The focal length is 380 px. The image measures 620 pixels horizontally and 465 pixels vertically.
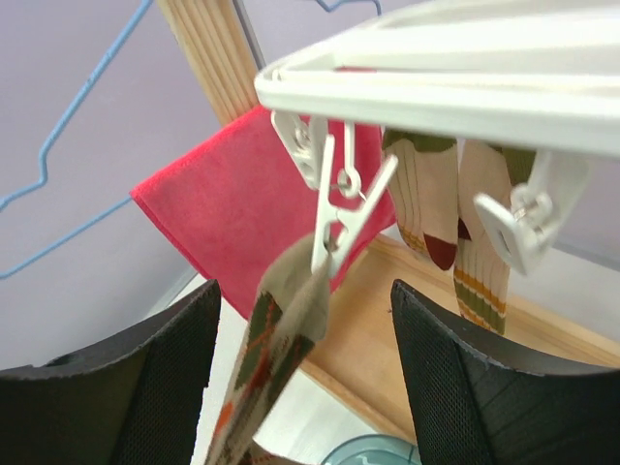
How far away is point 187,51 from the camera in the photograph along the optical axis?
0.28 meters

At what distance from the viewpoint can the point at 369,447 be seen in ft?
1.32

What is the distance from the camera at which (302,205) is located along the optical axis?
416 millimetres

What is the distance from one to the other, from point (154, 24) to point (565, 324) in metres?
0.69

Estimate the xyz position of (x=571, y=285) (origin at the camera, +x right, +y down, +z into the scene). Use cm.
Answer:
(36.9, 7.3, 52.6)

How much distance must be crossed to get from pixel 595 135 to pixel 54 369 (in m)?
0.12

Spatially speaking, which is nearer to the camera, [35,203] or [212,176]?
[212,176]

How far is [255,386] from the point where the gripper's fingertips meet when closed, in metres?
0.04

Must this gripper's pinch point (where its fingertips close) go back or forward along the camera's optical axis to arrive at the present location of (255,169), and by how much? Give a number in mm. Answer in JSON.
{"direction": "forward", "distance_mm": 198}

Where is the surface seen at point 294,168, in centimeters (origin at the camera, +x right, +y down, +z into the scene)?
(-1.4, -6.6, 38.2)

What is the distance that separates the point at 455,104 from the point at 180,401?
0.11m

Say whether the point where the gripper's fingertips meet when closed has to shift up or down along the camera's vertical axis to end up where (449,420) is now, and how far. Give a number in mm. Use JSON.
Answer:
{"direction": "down", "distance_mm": 22}

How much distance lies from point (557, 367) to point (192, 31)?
0.952ft

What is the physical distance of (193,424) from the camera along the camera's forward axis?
0.366 ft

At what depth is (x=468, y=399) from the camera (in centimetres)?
7.5

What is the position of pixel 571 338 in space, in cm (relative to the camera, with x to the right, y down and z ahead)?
(31.7, 12.7, 45.2)

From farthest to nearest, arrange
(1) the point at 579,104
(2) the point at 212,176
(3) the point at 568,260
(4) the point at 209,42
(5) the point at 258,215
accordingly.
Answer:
(3) the point at 568,260
(5) the point at 258,215
(2) the point at 212,176
(4) the point at 209,42
(1) the point at 579,104

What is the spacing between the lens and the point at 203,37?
0.900 ft

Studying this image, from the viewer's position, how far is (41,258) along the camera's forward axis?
55.6cm

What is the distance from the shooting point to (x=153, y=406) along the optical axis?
84mm

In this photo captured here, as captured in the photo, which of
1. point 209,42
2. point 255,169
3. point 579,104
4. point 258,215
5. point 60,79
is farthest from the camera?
point 60,79

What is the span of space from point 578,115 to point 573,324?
461 millimetres

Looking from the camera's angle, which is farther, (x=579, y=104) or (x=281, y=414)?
(x=281, y=414)

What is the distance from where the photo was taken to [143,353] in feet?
0.26

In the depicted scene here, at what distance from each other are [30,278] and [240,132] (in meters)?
0.45

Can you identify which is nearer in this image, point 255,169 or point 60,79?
point 255,169

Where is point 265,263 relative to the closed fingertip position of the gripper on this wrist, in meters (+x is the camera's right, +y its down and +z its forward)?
(-0.046, 0.014, 0.277)
